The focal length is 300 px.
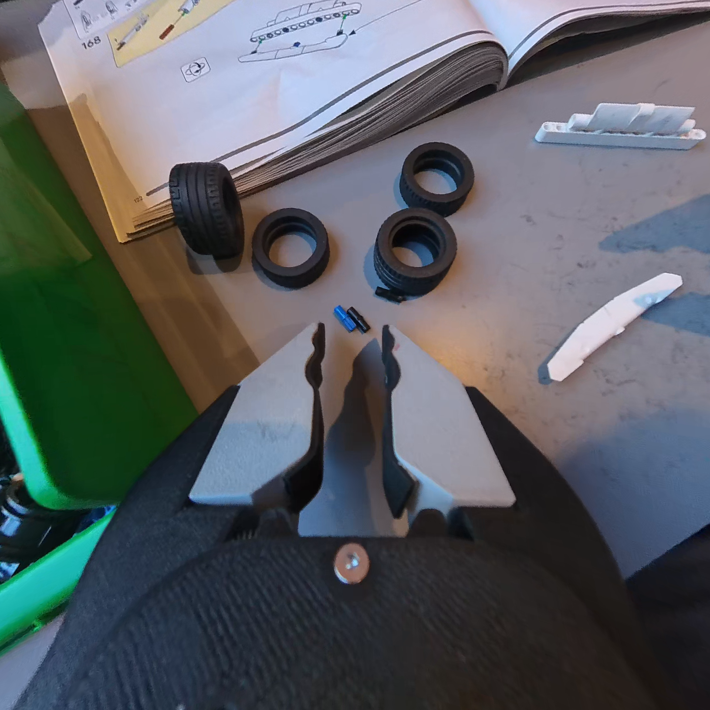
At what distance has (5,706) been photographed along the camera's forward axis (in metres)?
0.13

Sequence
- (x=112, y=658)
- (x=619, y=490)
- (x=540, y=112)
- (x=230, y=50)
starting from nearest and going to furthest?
(x=112, y=658) < (x=619, y=490) < (x=230, y=50) < (x=540, y=112)

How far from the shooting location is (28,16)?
21.1 centimetres

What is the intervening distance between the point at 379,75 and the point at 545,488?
211 mm

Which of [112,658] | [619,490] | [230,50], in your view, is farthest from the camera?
[230,50]

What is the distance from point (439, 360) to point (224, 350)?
120 millimetres

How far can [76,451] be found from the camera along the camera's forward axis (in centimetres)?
6.6

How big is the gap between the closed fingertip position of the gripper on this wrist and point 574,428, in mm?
130

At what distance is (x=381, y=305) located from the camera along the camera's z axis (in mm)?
173

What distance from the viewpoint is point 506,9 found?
0.624ft

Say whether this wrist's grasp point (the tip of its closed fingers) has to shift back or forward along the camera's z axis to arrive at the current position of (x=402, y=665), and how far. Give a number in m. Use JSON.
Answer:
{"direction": "back", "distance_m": 0.112}

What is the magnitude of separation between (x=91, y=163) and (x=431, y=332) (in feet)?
0.77

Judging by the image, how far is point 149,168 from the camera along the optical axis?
17.1cm

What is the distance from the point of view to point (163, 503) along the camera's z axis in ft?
0.20

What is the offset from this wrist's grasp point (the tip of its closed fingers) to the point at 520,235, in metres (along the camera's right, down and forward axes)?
(0.102, -0.059, 0.031)

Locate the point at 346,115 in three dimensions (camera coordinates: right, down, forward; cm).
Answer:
(-0.5, -14.0, 17.4)

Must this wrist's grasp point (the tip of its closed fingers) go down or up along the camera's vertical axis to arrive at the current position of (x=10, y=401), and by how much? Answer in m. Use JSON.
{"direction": "down", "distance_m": 0.024}

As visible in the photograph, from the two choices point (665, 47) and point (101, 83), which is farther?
point (665, 47)

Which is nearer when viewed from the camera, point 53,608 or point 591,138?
point 53,608

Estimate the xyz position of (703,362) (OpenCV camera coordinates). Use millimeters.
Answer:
(196, 4, 167)

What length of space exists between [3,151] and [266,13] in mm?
163

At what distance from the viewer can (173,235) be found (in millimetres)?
180

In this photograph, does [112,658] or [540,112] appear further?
[540,112]

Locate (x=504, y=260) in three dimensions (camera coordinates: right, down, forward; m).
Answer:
(0.090, -0.057, 0.179)

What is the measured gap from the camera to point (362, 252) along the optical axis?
0.589 ft

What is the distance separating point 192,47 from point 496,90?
0.651 ft

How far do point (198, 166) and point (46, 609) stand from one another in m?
0.18
